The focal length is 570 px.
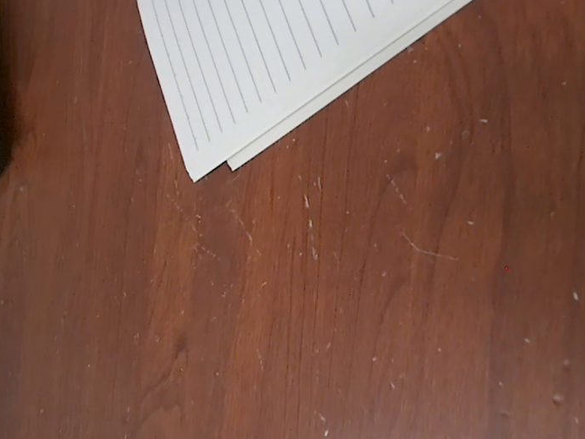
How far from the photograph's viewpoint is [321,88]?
208 millimetres

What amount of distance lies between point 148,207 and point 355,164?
0.416 ft

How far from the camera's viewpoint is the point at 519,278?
160 millimetres

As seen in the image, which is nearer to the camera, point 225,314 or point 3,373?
point 225,314

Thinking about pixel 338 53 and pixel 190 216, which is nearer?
pixel 338 53

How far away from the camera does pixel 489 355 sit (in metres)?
0.165

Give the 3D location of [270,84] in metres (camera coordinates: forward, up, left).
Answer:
(0.228, 0.052, 0.009)

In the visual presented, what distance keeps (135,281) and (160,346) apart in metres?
0.035

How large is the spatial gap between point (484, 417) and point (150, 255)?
0.174m

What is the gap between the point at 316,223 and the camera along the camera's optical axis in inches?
8.31

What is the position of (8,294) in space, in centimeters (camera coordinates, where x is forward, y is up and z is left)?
(38.3, -4.5, 18.9)

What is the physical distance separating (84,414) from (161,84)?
0.169 meters

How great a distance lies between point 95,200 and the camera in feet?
1.045

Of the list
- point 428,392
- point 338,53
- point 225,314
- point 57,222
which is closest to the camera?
point 428,392

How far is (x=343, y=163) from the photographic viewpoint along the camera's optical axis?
0.667ft

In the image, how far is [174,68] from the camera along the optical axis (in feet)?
0.881

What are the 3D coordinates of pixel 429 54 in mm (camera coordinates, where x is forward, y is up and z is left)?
(182, 50, -45)

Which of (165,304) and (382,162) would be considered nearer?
(382,162)

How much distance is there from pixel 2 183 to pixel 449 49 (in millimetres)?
340

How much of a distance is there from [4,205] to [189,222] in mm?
205

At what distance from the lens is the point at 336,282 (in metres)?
0.204

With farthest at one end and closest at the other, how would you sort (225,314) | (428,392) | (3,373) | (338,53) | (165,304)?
(3,373) → (165,304) → (225,314) → (338,53) → (428,392)

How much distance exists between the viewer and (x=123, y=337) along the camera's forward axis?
29.1 cm
